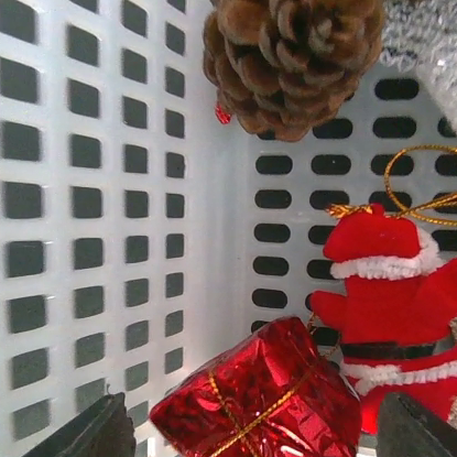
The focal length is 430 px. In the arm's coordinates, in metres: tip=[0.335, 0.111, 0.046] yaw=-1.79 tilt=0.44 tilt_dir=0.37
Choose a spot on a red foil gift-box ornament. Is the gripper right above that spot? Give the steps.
Red foil gift-box ornament: pixel (263, 421)
Spot straight below the gripper: (255, 415)
Error right in the picture ≈ 0.002 m
Error up in the picture ≈ 0.000 m
Picture right, in the arm's axes = (cos(yaw), sin(yaw)) = (cos(-1.79), sin(-1.79)) = (-0.217, -0.976)
Picture up, in the arm's axes = (-sin(yaw), cos(yaw)) = (0.976, -0.217)
Move = error right × picture right + error up × picture up = 0.002 × (-0.217, -0.976) + 0.000 × (0.976, -0.217) = (0.000, -0.002) m
Target = tip + move = (0.335, 0.111) + (0.000, -0.002) = (0.335, 0.109) m
Distance to move = √(0.000² + (-0.002)²) = 0.002 m
Lined up (within 0.02 m)? 0.002 < 0.02, so yes
